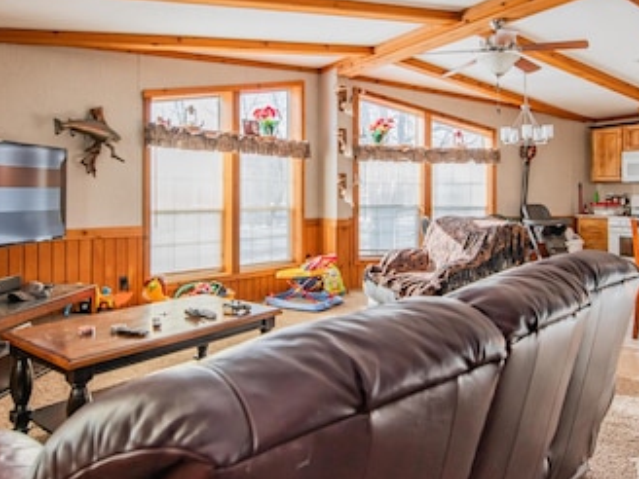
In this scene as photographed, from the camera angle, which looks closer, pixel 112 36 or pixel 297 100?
pixel 112 36

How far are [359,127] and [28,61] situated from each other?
3.64 meters

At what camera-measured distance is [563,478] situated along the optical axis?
6.82 ft

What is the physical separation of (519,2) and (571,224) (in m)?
5.07

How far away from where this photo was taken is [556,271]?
1.61 metres

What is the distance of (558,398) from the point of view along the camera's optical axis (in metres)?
1.63

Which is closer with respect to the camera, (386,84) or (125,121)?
(125,121)

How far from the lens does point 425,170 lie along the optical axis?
7161 mm

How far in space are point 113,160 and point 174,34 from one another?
4.08 feet

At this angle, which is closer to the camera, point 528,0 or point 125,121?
point 528,0

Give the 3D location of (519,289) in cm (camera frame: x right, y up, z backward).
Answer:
(50, -12, -136)

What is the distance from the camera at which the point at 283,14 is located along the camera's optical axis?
14.1ft

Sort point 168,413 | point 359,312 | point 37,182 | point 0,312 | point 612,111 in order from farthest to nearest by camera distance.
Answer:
point 612,111 → point 37,182 → point 0,312 → point 359,312 → point 168,413

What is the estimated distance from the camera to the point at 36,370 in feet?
12.3

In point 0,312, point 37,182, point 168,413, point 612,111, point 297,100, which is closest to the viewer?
point 168,413

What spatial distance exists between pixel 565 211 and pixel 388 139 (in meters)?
3.32

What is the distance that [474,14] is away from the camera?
4.47m

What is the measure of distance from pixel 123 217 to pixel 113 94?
111cm

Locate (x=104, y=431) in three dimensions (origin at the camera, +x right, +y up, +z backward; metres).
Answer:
(-0.27, -0.24, -0.69)

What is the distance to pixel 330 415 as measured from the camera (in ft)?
2.48

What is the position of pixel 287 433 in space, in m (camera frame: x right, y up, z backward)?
(-0.04, -0.24, -0.70)

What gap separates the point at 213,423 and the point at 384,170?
21.0 feet

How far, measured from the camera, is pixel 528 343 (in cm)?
127
